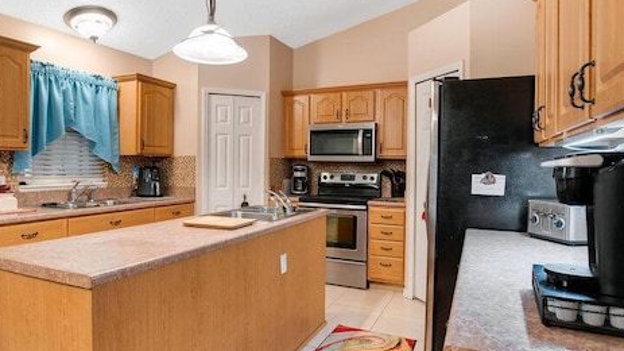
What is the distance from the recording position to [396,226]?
4049mm

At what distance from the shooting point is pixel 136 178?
4379 millimetres

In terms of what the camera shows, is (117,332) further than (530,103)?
No

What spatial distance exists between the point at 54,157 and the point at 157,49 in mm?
1603

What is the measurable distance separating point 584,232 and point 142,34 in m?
3.95

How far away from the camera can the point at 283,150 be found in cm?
485

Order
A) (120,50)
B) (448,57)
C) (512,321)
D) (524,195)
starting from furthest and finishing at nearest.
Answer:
(120,50) → (448,57) → (524,195) → (512,321)

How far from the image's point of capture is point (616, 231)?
926 mm

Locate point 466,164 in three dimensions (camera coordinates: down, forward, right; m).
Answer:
(-0.06, 2.27, 0.83)

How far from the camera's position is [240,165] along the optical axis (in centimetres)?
455

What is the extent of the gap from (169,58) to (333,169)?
2.31m

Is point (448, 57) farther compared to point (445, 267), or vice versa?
point (448, 57)

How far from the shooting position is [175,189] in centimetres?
451

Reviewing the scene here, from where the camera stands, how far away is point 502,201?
2.22 m

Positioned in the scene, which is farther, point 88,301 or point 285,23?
point 285,23

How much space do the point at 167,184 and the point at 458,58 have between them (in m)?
3.25

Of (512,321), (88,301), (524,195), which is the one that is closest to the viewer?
(512,321)

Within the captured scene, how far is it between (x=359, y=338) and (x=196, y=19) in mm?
3214

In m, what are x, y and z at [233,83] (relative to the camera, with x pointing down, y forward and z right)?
(-1.04, 4.47, -0.89)

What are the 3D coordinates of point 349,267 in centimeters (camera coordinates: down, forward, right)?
(94, 419, 37)

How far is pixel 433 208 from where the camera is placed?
2365mm

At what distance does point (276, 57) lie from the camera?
465 centimetres

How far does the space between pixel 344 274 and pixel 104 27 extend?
323 cm
